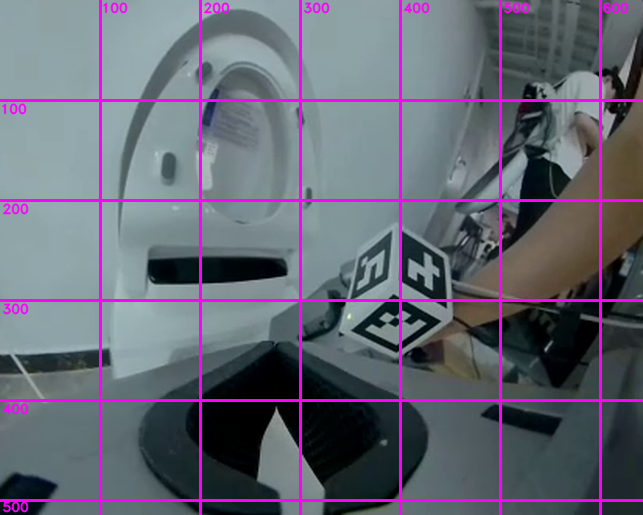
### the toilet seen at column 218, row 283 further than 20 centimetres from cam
yes

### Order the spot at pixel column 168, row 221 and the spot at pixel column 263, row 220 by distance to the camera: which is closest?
the spot at pixel column 168, row 221

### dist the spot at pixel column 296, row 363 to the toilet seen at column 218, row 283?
about 34 centimetres

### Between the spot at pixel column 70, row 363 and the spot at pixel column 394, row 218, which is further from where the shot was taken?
the spot at pixel column 394, row 218

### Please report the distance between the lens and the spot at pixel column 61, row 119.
about 21 centimetres

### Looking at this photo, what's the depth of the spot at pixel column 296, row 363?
about 9 centimetres

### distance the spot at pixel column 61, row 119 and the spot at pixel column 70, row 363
about 68 centimetres

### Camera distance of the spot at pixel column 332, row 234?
about 105 centimetres

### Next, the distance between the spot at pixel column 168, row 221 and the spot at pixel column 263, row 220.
about 18 centimetres

